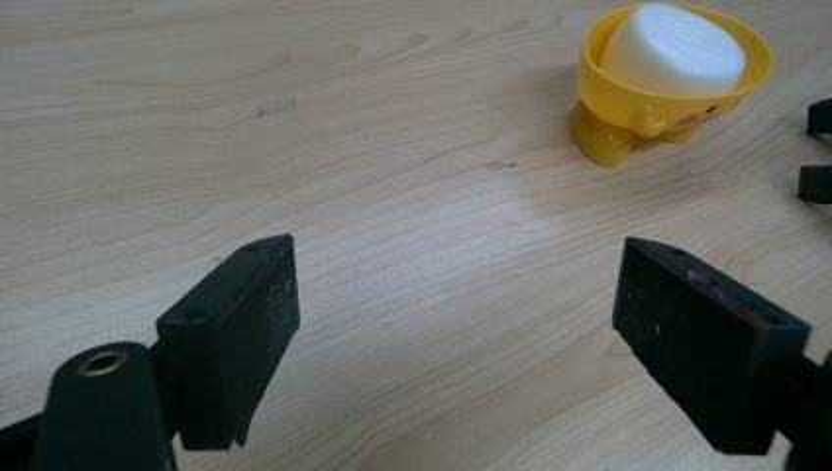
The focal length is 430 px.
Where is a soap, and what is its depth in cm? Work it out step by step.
Position in the image: (672, 53)
Edges: (614, 33), (740, 75)
Span in the image = sqrt((740 - 614)^2 + (75 - 33)^2) = 133 px
True span: about 6.4 cm
Distance = focal length * true span / span in the image = 430 * 6.4 / 133 = 20.7 cm
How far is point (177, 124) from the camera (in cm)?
21.0
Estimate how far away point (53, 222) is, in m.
0.17
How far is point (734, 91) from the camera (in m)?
0.23
